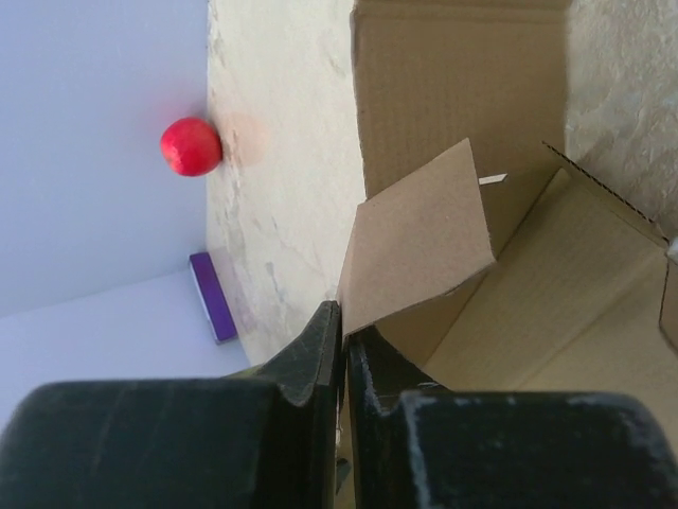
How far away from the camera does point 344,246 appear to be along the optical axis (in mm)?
345

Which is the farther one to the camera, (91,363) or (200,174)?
(91,363)

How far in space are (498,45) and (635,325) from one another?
11.6 cm

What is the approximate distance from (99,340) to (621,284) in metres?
0.866

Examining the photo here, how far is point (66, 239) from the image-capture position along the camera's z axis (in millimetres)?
662

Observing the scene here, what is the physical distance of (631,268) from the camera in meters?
0.154

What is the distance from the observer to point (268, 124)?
411 millimetres

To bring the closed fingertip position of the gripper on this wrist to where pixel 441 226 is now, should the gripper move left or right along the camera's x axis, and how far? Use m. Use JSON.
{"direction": "right", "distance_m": 0.025}

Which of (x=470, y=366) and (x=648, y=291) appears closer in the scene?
(x=648, y=291)

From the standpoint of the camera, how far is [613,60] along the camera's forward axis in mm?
140

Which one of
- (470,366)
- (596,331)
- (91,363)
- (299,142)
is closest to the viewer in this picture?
(596,331)

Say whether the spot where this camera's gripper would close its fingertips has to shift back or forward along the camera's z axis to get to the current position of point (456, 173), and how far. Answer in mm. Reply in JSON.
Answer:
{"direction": "back", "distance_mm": 36}

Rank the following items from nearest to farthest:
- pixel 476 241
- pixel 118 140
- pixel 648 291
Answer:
1. pixel 476 241
2. pixel 648 291
3. pixel 118 140

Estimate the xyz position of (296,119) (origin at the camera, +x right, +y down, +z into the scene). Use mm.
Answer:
(-44, -121, 355)

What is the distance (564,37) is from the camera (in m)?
0.149

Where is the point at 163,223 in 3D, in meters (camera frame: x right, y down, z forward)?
(-0.329, -0.068, 0.743)

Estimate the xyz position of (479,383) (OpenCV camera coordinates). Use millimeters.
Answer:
(77, 71, 242)

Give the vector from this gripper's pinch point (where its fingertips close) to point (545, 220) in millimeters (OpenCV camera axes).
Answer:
(87, -36, 30)

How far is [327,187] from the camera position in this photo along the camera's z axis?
34.0cm

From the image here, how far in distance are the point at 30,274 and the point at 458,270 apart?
81.1 cm

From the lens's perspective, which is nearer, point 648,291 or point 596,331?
point 648,291

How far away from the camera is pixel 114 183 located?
61.8 cm

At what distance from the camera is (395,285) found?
0.107 m

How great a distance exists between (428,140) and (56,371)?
850mm

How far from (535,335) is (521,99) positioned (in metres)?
0.111

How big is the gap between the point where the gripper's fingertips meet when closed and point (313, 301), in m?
0.292

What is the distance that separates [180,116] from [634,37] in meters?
0.561
